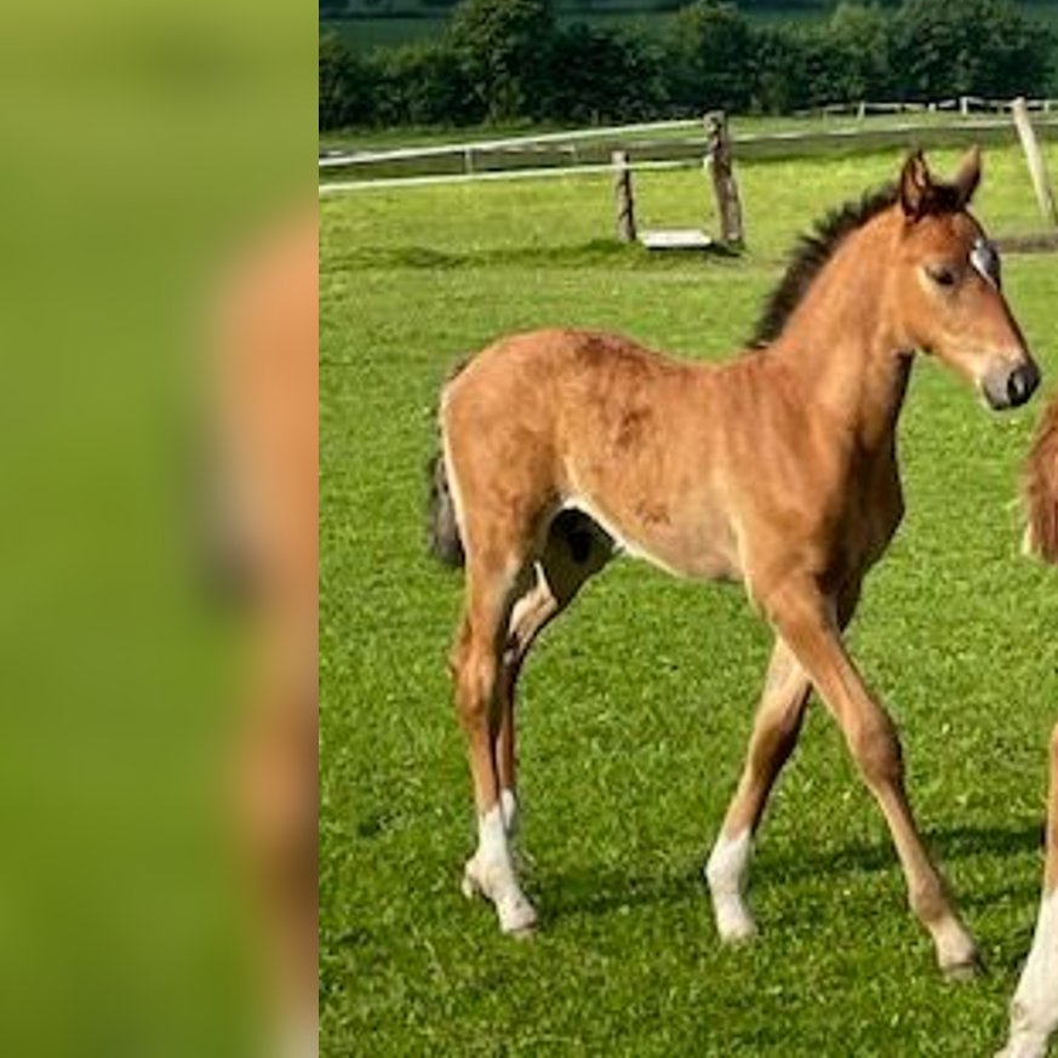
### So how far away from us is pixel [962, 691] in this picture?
Approximately 15.9 feet.

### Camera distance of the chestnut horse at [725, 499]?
Its depth is about 16.2 feet.

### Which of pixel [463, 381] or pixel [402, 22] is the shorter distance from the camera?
The closer one is pixel [402, 22].

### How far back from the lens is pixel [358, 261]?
Looks like 14.4 feet.

